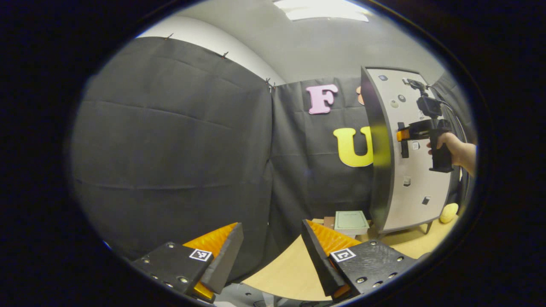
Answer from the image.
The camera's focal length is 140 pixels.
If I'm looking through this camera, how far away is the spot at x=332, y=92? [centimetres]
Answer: 101.8
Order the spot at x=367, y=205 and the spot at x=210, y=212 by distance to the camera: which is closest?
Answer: spot at x=210, y=212
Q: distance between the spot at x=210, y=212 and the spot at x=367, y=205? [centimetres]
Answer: 101.2
